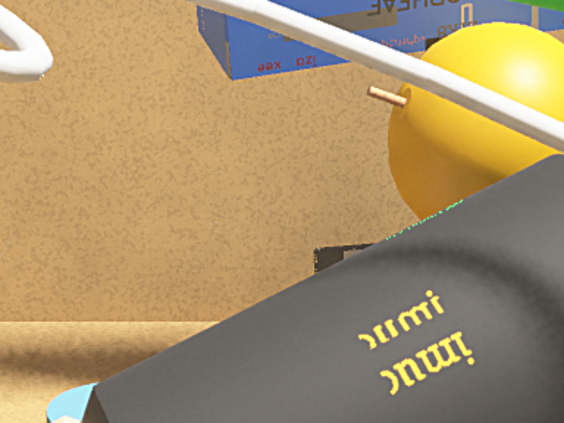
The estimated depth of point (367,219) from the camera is 59.9 cm.
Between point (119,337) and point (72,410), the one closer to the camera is point (72,410).
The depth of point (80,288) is 58.3 cm.
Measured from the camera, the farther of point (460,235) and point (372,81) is point (372,81).
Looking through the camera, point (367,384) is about 30.7 cm away.
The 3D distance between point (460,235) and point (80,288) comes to 27.7 cm.
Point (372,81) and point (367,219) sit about 4.6 cm from each other.
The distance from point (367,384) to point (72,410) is 15.5 cm.
